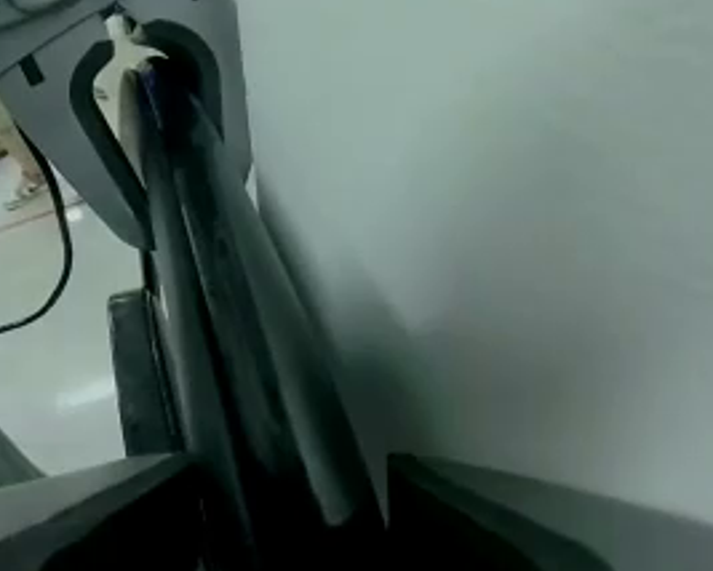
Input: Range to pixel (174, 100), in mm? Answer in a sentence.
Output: The z-distance from the camera to pixel (174, 100) is 150 millimeters.
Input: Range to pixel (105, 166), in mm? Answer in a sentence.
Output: The z-distance from the camera to pixel (105, 166) is 145 millimeters.
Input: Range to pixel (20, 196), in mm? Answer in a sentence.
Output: The z-distance from the camera to pixel (20, 196) is 1413 millimeters.
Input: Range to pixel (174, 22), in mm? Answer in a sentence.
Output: The z-distance from the camera to pixel (174, 22) is 134 millimeters.
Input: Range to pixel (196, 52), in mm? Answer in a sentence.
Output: The z-distance from the camera to pixel (196, 52) is 147 millimeters.
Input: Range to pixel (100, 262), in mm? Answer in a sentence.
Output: The z-distance from the camera to pixel (100, 262) is 1248 millimeters.
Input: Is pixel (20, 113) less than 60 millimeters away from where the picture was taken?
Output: No
